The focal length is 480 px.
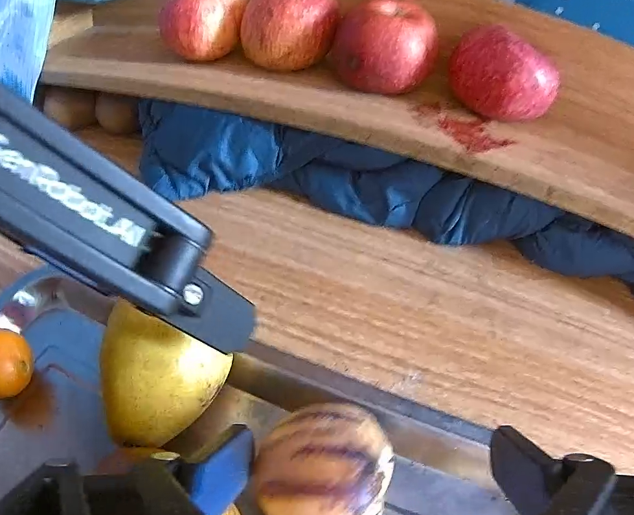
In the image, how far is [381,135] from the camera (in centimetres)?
26.5

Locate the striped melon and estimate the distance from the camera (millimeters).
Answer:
(325,471), 135 millimeters

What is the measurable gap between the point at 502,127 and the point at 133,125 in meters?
0.281

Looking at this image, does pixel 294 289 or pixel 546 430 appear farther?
pixel 294 289

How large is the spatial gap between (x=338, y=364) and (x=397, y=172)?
0.412 ft

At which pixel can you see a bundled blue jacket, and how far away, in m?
(367, 189), 0.298 m

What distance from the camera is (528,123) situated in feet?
0.931

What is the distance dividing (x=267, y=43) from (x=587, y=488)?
0.974 ft

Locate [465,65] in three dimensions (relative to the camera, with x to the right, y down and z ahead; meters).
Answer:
(0.085, -0.117, 0.263)

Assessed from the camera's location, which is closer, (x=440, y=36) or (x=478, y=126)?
(x=478, y=126)

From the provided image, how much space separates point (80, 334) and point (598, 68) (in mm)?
352

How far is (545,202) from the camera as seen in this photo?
0.844ft

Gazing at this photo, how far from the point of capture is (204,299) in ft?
0.409

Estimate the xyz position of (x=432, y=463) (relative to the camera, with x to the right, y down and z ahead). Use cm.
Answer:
(4.7, 8.5, 18.4)

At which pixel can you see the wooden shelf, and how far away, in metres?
(626,150), 0.273 metres

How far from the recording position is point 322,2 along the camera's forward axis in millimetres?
286

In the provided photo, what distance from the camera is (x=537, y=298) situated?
0.861 ft

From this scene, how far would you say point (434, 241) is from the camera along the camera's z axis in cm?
29.1

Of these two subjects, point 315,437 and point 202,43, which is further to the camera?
point 202,43

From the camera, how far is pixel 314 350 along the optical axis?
23.1cm
